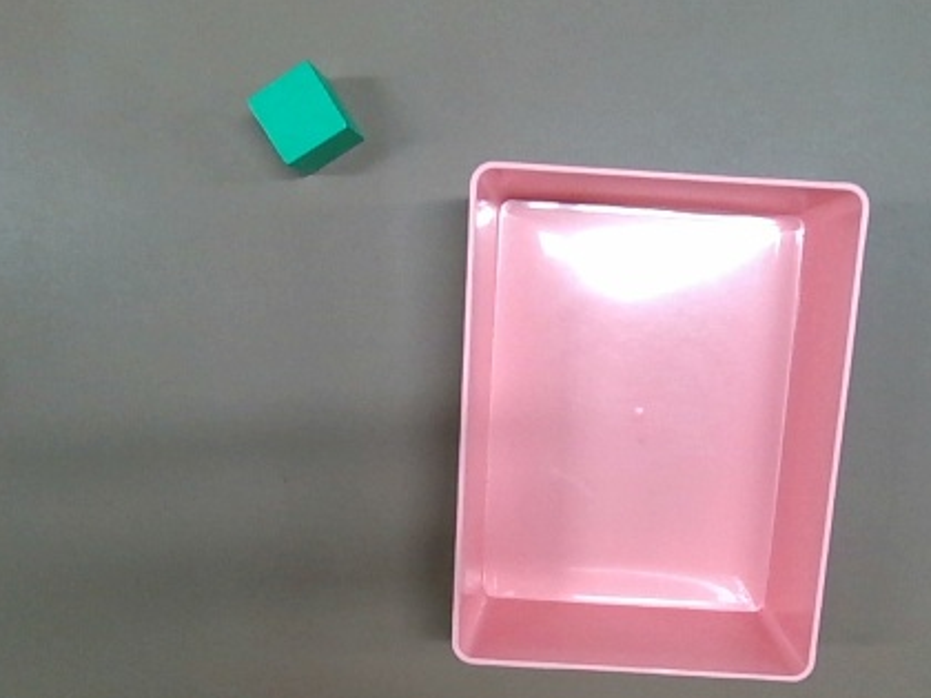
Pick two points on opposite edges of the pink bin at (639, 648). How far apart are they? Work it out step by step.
Real size ≈ 32.6 cm
Edge pixels: (638, 673), (670, 175)
Apparent size = √((670 - 638)² + (673 - 175)²) = 499 px
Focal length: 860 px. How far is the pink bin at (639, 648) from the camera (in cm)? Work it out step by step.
Distance from the camera = focal length × real size / apparent size = 860 × 32.6 / 499 = 56.2 cm
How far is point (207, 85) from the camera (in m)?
0.598
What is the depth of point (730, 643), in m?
0.616
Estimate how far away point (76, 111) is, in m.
0.602
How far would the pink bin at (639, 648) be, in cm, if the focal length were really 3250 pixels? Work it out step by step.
Distance from the camera = focal length × real size / apparent size = 3250 × 32.6 / 499 = 212.3 cm
